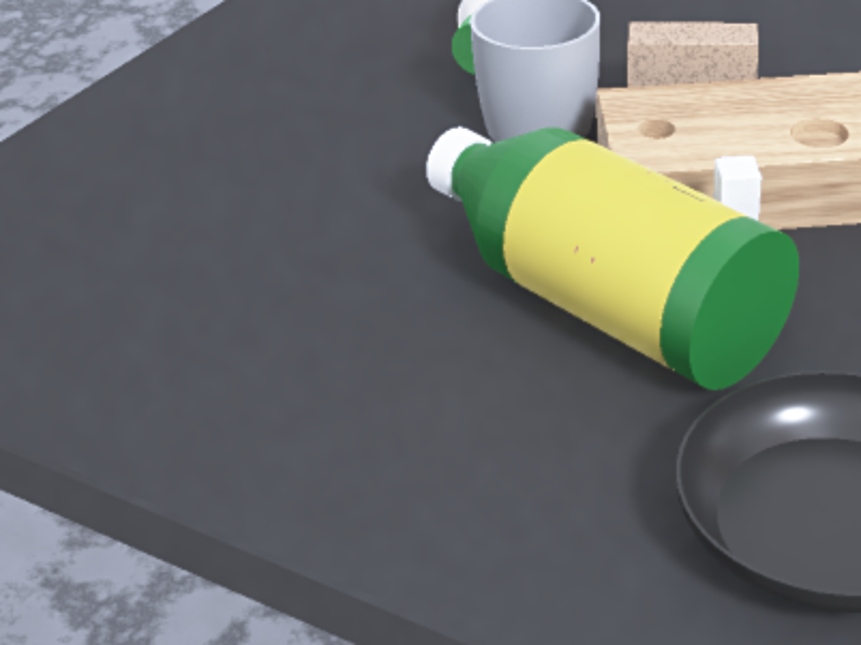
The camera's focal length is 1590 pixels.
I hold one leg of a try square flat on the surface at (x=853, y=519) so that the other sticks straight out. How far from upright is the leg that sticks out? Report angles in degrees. 0
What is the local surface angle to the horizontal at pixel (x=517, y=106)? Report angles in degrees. 85
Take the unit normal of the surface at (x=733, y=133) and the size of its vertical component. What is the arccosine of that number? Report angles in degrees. 0
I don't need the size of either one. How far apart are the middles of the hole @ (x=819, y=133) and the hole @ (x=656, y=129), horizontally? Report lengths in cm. 7.4
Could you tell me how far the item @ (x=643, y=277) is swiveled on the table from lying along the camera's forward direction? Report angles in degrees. 39
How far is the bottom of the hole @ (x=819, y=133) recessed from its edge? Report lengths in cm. 0.7
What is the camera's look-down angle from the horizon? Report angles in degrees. 37
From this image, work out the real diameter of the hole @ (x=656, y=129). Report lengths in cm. 1.7
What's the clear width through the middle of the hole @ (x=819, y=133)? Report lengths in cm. 2.7
